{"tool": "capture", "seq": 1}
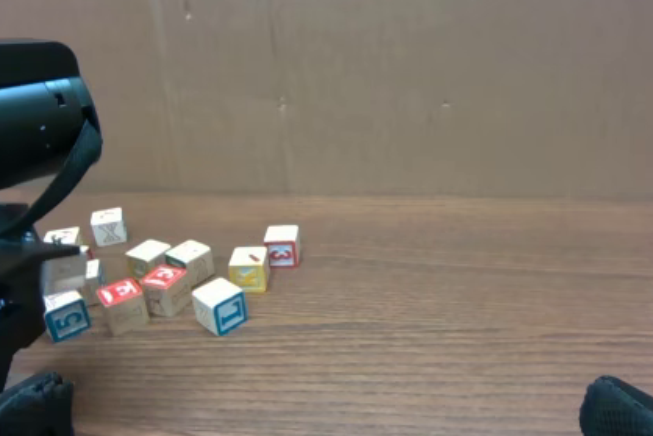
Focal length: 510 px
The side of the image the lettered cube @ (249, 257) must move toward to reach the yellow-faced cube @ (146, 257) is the left.
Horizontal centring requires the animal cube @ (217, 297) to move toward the right.
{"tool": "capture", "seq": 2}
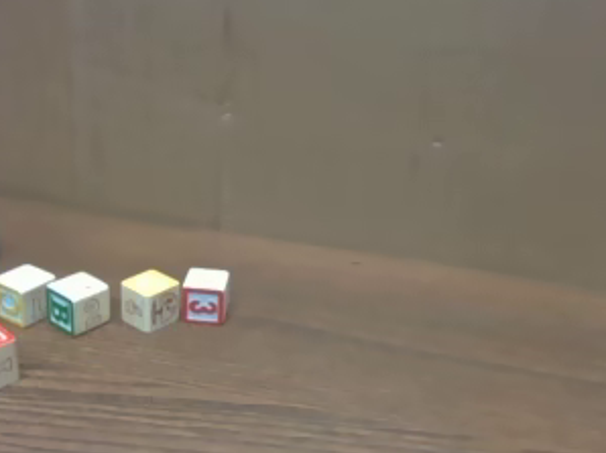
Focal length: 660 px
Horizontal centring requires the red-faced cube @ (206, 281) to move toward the right.
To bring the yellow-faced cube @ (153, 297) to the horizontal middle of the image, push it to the right.
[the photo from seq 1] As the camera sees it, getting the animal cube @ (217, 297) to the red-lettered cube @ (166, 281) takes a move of 5 centimetres to the left, 1 centimetre up and 3 centimetres forward.
